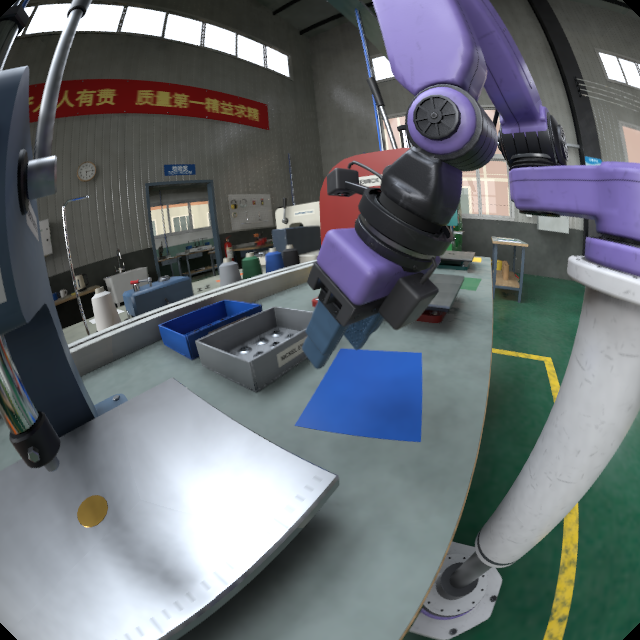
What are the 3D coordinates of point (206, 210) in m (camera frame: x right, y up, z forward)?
(-7.443, 7.181, 15.306)

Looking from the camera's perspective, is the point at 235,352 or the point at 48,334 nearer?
the point at 48,334

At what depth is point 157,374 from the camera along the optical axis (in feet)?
1.357

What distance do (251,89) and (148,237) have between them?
398.1 cm

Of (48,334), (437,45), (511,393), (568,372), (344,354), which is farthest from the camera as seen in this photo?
(511,393)

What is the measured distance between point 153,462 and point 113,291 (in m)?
3.463

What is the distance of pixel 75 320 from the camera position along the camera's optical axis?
8.359 ft

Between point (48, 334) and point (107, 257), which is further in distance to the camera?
point (107, 257)

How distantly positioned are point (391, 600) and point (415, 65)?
13.18 inches

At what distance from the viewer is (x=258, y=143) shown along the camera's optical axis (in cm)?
464.4

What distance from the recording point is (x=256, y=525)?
118 mm

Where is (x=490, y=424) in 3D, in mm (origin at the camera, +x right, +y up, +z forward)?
(924, -566, 1155)

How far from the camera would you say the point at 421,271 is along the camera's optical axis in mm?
190

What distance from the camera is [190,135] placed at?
11.236ft

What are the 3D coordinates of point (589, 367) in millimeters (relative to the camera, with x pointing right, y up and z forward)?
(264, -46, 160)

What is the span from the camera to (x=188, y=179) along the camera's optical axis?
365.5 cm

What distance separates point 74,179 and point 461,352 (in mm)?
4437

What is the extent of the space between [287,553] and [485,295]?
780 millimetres

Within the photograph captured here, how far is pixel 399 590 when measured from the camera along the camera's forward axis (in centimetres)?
10.4

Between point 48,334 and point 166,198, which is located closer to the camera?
point 48,334

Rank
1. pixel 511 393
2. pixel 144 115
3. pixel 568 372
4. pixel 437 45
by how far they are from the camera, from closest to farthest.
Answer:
pixel 437 45 → pixel 568 372 → pixel 511 393 → pixel 144 115

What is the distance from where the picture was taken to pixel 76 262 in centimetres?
245.9

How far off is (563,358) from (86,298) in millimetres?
5411
